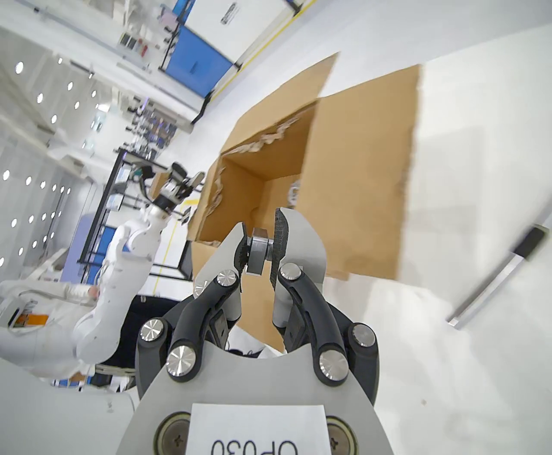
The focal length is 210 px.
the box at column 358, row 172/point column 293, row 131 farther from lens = point column 293, row 131
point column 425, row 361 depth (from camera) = 23.5 cm
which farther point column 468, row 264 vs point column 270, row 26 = point column 270, row 26
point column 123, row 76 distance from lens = 363.2 cm
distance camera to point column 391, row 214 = 17.9 cm
